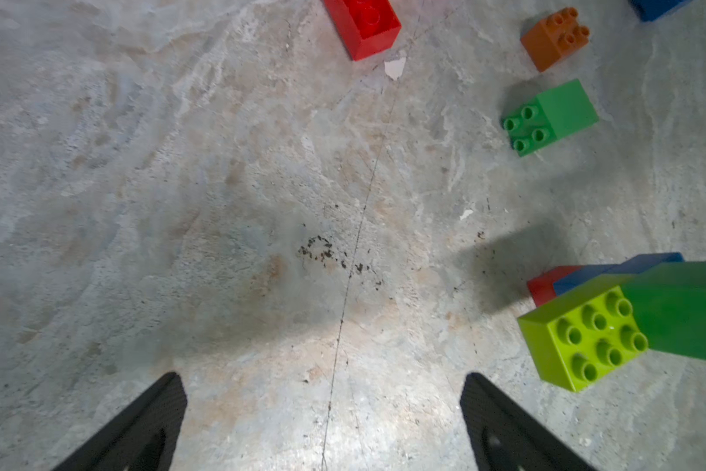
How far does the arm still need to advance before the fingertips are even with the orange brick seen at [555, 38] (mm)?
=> 203 mm
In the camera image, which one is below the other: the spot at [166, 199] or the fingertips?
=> The fingertips
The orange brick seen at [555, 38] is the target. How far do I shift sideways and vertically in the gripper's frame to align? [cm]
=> Right 18.4 cm and up 10.1 cm
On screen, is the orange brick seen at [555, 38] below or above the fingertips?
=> Above
